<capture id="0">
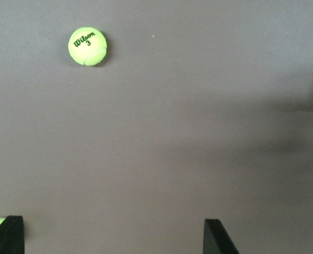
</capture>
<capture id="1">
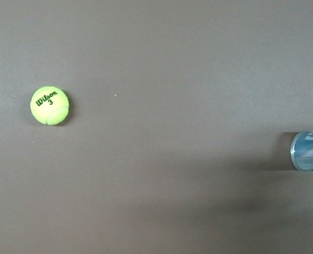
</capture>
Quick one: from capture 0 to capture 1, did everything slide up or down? down
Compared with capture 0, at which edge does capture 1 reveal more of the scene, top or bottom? top
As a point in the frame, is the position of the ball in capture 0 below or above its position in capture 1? above
